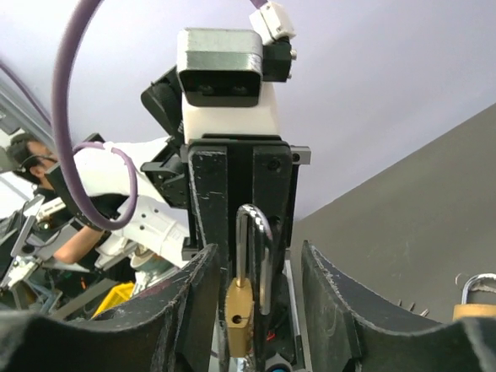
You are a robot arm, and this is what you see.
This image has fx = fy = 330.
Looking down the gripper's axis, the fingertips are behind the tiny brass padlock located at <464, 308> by 3.1 in.
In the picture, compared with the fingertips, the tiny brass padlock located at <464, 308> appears lower.
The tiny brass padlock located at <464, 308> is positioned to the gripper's right.
